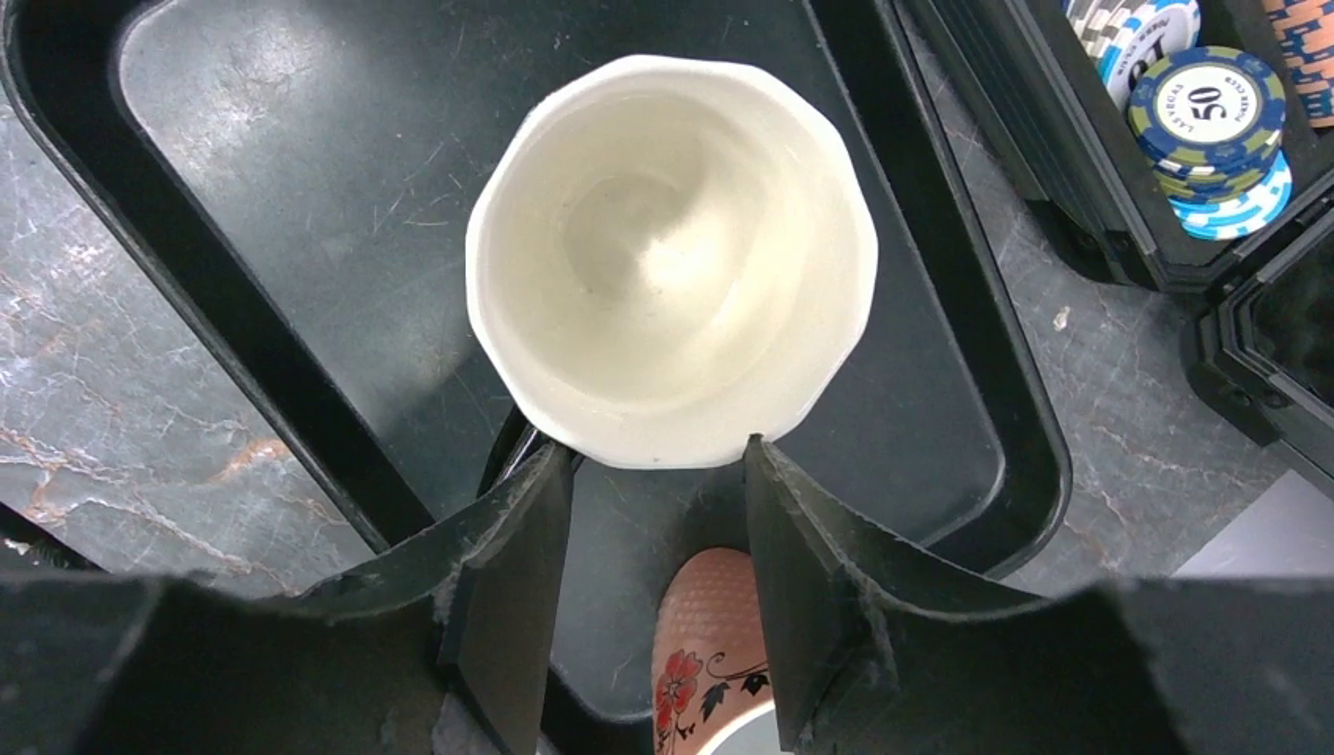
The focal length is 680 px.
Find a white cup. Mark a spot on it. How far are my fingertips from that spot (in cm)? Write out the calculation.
Where the fingertips would meet: at (656, 456), depth: about 15.0 cm
White cup: at (674, 250), depth: about 17.2 cm
Forward = object depth - fingertip depth = 17.2 - 15.0 = 2.2 cm
Right of the fingertips: about 0.4 cm
Down from the fingertips: about -4.9 cm
Total distance = sqrt(forward^2 + right^2 + down^2) = sqrt(2.2^2 + 0.4^2 + (-4.9)^2) = 5.4 cm
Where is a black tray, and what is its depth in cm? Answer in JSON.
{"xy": [276, 132], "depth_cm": 21.7}
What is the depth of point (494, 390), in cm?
25.0
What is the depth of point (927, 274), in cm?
26.6
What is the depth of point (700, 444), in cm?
15.0
